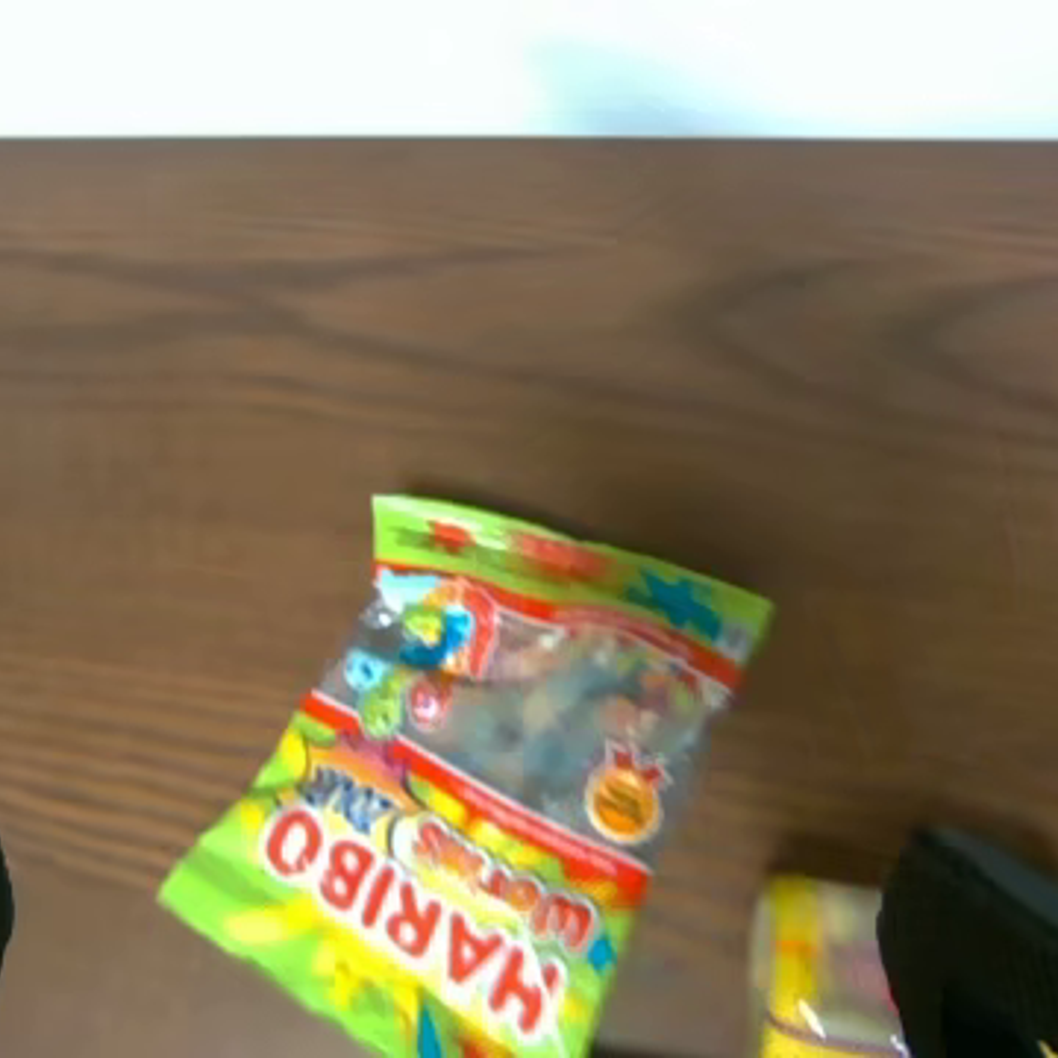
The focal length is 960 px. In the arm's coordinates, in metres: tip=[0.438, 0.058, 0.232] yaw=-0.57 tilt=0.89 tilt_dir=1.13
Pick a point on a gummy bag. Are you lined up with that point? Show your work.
Gummy bag: pixel (418, 871)
Spot straight below the gripper: (539, 928)
Gap right in the picture: about -0.038 m
Gap up in the picture: about 0.017 m
Picture right, in the arm's axes = (cos(yaw), sin(yaw)) = (cos(-0.57), sin(-0.57)) = (0.842, -0.540)
Picture up, in the arm's axes = (-sin(yaw), cos(yaw)) = (0.540, 0.842)
Move = gap right * picture right + gap up * picture up = -0.038 * (0.842, -0.540) + 0.017 * (0.540, 0.842) = (-0.023, 0.035) m
New position = tip + move = (0.438, 0.058) + (-0.023, 0.035) = (0.415, 0.093) m
Distance to move = sqrt((-0.023)^2 + 0.035^2) = 0.042 m
Lined up (within 0.02 m)? 0.042 >= 0.02, so no
